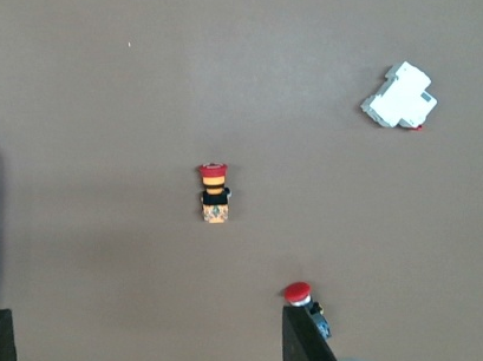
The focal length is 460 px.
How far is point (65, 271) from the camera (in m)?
0.654
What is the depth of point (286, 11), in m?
0.619
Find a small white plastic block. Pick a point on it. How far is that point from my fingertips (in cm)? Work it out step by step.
Where the fingertips would meet: at (148, 315), depth ≈ 16.4 cm
Small white plastic block: at (403, 103), depth ≈ 58.8 cm
Forward = object depth - fingertip depth = 58.8 - 16.4 = 42.4 cm
Right of the fingertips ≈ 30.1 cm
Down from the fingertips ≈ -12.0 cm
Distance = √(forward² + right² + down²) = √(42.4² + 30.1² + (-12.0)²) = 53.4 cm
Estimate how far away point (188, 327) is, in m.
0.653
